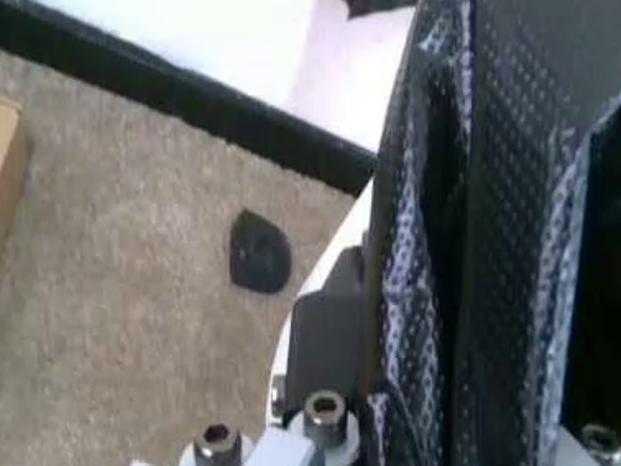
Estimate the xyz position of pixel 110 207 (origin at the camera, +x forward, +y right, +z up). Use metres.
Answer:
(0.459, -0.170, 0.016)

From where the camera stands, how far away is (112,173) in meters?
0.469

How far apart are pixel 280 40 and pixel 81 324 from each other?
233 millimetres

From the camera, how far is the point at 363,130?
51.2 cm

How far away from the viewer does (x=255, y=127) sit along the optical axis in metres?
0.513

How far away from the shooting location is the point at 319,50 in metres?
0.452

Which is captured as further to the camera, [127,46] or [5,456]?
[127,46]

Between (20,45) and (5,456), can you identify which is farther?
(20,45)

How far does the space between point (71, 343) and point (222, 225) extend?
0.151 metres

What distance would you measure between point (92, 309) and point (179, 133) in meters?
0.152

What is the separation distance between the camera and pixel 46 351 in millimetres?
399

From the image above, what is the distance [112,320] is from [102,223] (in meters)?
0.065

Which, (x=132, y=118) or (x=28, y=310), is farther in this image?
(x=132, y=118)

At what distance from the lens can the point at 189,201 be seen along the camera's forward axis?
490 millimetres

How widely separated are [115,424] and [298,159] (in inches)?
9.98

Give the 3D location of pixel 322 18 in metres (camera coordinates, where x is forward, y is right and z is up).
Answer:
(0.433, 0.010, 0.127)

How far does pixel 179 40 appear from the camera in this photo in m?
0.455

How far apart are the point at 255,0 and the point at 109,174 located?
17.0 centimetres

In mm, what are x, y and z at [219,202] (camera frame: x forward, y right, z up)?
(502, -84, 20)

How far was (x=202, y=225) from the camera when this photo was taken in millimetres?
487

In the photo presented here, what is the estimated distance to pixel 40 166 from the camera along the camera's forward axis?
0.446 metres
